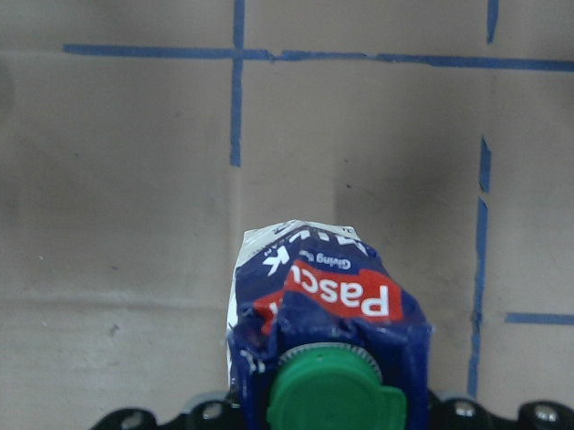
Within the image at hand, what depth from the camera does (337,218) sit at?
408 millimetres

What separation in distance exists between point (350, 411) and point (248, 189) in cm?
31.2

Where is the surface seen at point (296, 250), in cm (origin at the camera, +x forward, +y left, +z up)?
(15.5, -0.3, -1.3)

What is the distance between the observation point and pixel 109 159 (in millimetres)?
410

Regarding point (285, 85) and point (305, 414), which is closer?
point (305, 414)

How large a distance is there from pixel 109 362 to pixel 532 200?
0.442 metres

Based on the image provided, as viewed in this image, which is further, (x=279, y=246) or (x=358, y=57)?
(x=358, y=57)

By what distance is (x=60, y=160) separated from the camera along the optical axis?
41.1 centimetres

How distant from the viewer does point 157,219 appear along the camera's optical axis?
1.352ft

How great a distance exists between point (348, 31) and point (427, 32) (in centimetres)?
7.4

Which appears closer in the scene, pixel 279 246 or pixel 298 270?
pixel 298 270

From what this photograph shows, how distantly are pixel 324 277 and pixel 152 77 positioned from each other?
33.7 centimetres

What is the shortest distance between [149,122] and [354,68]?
0.660 feet

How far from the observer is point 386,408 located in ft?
0.368

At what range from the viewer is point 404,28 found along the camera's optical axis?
39.6cm

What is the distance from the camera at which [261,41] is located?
399mm

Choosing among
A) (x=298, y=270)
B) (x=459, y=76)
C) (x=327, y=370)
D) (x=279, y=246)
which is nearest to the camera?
(x=327, y=370)

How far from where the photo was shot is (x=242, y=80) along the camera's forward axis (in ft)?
1.319

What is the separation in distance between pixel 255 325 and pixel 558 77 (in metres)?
0.414

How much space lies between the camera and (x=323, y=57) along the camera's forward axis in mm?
399

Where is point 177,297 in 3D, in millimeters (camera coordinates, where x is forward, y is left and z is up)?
(416, 107, -80)

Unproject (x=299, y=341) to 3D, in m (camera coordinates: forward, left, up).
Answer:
(0.115, -0.003, -0.034)

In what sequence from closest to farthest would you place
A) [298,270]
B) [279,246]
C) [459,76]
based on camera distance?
[298,270]
[279,246]
[459,76]
